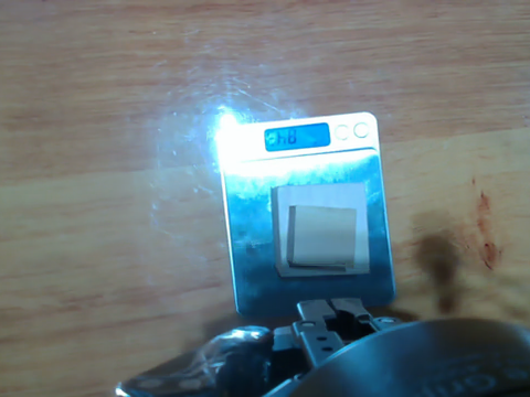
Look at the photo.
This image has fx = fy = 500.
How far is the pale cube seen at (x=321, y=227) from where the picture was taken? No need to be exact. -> Depth: 25 cm.
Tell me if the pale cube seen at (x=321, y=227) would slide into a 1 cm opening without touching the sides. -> No.
